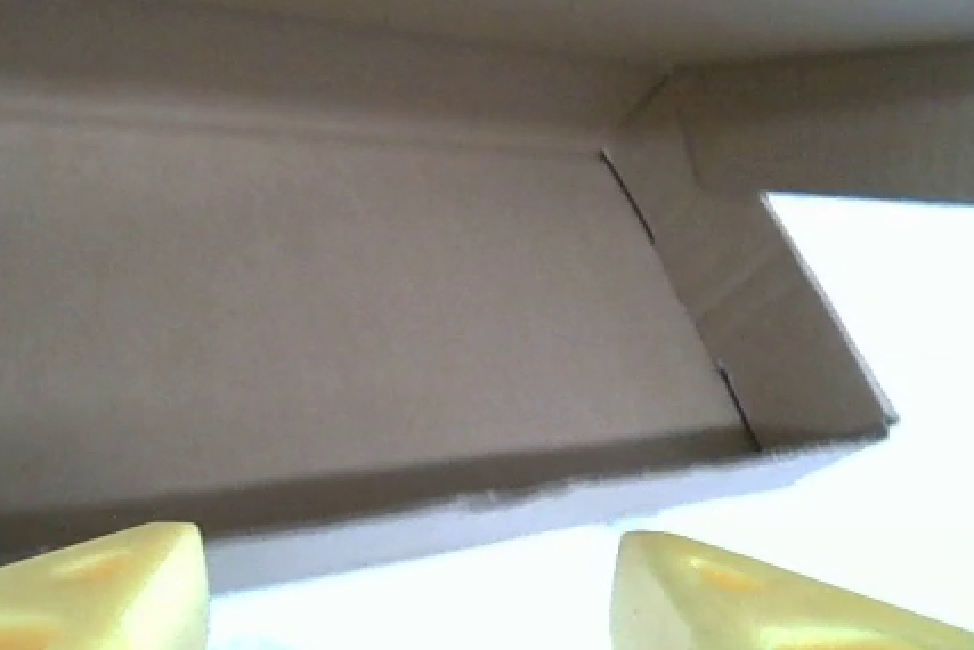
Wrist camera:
How far apart are the fingertips and the box near [325, 115]? I need it in centimeters.
=> 23.7 cm
